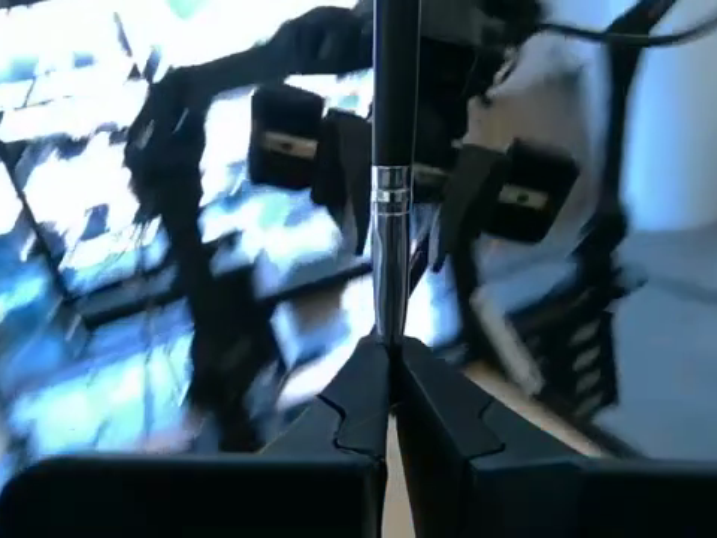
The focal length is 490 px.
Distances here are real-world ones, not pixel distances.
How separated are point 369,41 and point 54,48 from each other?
8.055 feet

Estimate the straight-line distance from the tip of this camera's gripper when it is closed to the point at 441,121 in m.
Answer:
0.207

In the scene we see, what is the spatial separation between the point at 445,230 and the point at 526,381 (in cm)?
46.6

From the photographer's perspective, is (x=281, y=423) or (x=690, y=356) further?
(x=690, y=356)

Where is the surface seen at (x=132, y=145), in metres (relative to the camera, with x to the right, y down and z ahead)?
(-0.231, -0.126, 0.485)

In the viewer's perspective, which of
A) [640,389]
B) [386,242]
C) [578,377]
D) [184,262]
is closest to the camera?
[386,242]

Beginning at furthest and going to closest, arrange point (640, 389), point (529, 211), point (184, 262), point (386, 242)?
point (640, 389) → point (184, 262) → point (529, 211) → point (386, 242)

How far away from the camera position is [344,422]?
6.6cm

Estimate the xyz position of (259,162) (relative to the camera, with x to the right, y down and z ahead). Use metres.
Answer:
(-0.059, -0.064, 0.287)

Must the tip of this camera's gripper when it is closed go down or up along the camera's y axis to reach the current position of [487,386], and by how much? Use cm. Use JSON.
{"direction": "down", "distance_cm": 14.0}

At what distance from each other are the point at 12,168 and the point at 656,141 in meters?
3.427

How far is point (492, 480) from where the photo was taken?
52 millimetres

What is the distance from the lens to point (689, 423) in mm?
1600

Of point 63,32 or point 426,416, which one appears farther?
point 63,32

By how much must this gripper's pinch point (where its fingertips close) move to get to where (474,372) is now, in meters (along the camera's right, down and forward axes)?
(0.160, 0.130, 0.594)

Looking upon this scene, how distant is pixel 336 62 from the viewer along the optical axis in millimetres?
347

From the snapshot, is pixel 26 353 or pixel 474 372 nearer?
pixel 474 372

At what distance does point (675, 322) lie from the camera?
216.7 cm

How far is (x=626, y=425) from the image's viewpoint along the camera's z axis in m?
1.667

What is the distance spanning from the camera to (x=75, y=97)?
2210 mm

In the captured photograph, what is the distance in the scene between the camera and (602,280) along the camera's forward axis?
0.781 m

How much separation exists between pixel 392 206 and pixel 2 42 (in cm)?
274.8

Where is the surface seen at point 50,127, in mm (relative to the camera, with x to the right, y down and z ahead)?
(-1445, -661, 2201)

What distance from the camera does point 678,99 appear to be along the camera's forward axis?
109.72 inches

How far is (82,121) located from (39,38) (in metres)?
0.393

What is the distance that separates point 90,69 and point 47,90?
217 mm

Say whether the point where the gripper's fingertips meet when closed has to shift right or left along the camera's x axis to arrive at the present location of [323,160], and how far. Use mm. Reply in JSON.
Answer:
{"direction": "left", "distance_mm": 26}
